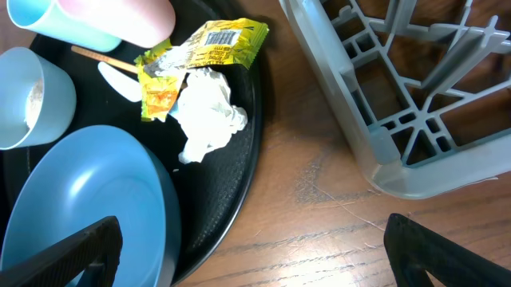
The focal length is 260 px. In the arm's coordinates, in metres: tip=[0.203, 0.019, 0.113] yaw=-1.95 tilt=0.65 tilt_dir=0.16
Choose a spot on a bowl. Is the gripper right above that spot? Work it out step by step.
Bowl: pixel (98, 178)
Where the gripper would land: (309, 202)
Error right in the picture ≈ -0.224 m
Error up in the picture ≈ 0.015 m
Picture right, in the arm's axes = (cos(yaw), sin(yaw)) = (cos(-1.95), sin(-1.95)) = (-0.370, -0.929)
Picture up, in the arm's axes = (-sin(yaw), cos(yaw)) = (0.929, -0.370)
Move = error right × picture right + error up × picture up = -0.224 × (-0.370, -0.929) + 0.015 × (0.929, -0.370) = (0.097, 0.203) m
Goal = tip + move = (0.203, 0.019) + (0.097, 0.203) = (0.300, 0.222) m
Length of the move = √(0.097² + 0.203²) = 0.225 m
Lined up (within 0.02 m)? 0.225 ≥ 0.02, so no
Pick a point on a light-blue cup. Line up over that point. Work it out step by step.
Light-blue cup: pixel (46, 16)
Where the gripper would land: (309, 202)
Error right in the picture ≈ -0.207 m
Error up in the picture ≈ 0.158 m
Picture right, in the arm's axes = (cos(yaw), sin(yaw)) = (cos(-1.95), sin(-1.95)) = (-0.370, -0.929)
Picture up, in the arm's axes = (-sin(yaw), cos(yaw)) = (0.929, -0.370)
Move = error right × picture right + error up × picture up = -0.207 × (-0.370, -0.929) + 0.158 × (0.929, -0.370) = (0.223, 0.134) m
Goal = tip + move = (0.203, 0.019) + (0.223, 0.134) = (0.426, 0.153) m
Length of the move = √(0.223² + 0.134²) = 0.260 m
Lined up before moving (within 0.02 m)? 0.260 ≥ 0.02, so no
